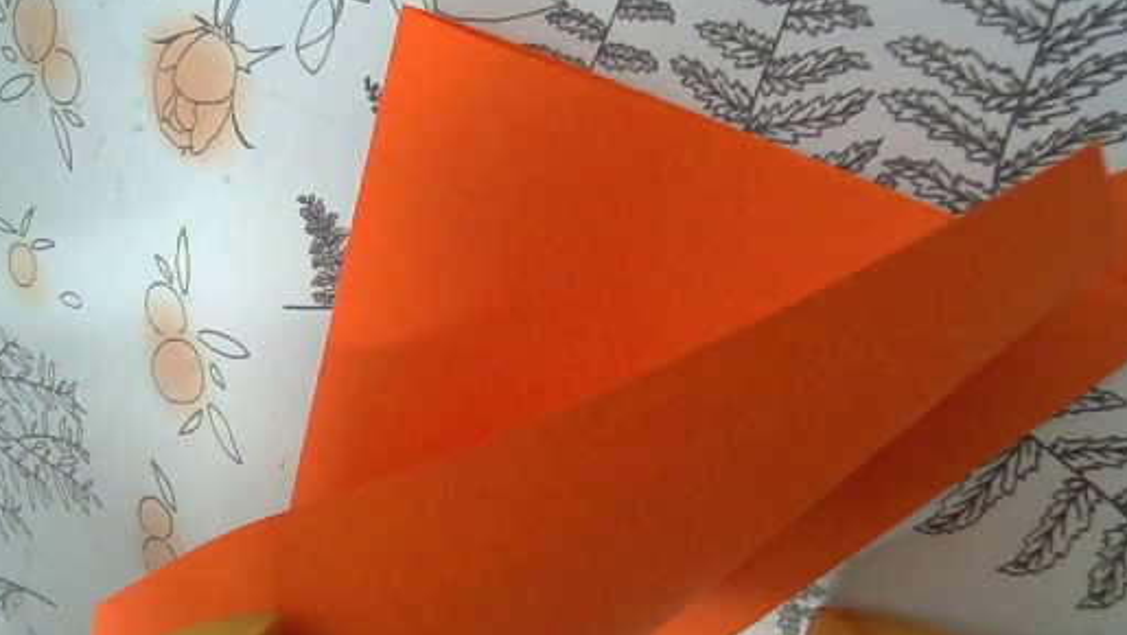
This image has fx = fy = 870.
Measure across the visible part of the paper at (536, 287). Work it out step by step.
Actual span ≈ 7.5 cm
Edge pixels: (390, 75), (761, 615)
Apparent span = √((761 − 390)² + (615 − 75)²) = 655 px
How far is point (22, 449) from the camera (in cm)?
16.7
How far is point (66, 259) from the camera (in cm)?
14.7
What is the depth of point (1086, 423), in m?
0.076
